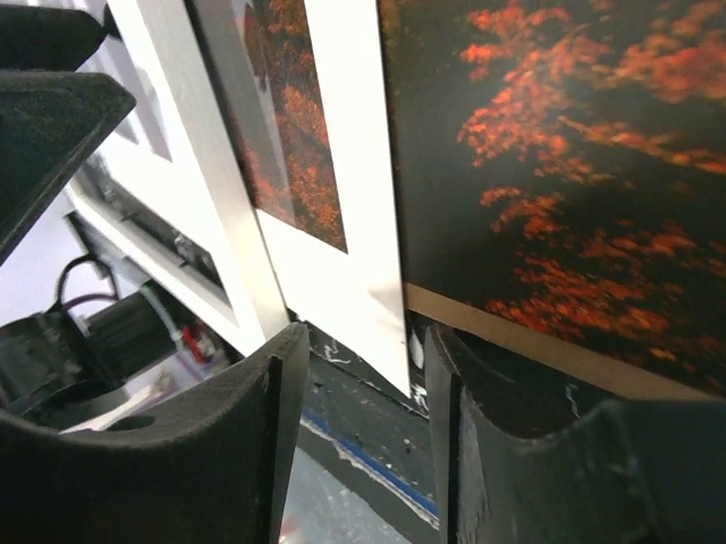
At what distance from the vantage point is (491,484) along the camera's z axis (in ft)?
0.208

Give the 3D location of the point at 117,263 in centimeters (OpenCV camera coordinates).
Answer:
(-25.5, -0.9, 52.4)

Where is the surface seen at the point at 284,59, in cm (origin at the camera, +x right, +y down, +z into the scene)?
(-2.2, -5.9, 13.7)

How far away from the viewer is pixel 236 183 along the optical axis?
190 millimetres

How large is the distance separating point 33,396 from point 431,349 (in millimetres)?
323

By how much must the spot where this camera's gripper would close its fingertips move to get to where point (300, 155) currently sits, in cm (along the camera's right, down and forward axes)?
(-2.0, -5.6, 0.6)

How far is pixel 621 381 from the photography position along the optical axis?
0.339 ft

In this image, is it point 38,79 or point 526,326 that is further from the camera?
point 38,79

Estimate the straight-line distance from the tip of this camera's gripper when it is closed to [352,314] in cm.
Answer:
3.3

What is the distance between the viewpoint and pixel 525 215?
0.330 ft

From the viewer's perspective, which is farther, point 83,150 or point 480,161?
point 83,150

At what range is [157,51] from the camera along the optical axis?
15.7 cm

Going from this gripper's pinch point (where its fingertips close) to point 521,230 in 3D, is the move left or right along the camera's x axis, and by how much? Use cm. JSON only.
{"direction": "right", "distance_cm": 3.3}

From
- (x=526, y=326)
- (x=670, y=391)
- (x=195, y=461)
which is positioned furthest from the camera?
(x=526, y=326)

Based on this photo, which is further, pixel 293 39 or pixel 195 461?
pixel 293 39

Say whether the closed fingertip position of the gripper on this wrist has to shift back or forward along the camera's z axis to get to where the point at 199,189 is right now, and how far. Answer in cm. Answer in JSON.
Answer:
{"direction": "forward", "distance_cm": 4.0}

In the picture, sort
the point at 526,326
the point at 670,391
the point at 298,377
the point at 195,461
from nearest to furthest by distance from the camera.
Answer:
the point at 195,461, the point at 670,391, the point at 526,326, the point at 298,377

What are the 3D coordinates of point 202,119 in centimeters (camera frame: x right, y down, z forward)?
(-5.5, -5.3, 17.3)

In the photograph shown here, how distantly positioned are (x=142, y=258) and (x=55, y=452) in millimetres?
334

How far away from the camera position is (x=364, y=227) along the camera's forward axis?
0.147 metres

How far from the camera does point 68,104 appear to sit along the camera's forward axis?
0.494ft

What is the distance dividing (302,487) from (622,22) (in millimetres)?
429

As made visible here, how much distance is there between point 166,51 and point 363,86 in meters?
0.079

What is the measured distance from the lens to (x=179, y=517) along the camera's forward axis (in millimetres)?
62

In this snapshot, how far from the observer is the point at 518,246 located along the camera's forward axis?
10.6 cm

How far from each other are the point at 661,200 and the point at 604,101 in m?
0.019

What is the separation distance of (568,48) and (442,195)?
45 millimetres
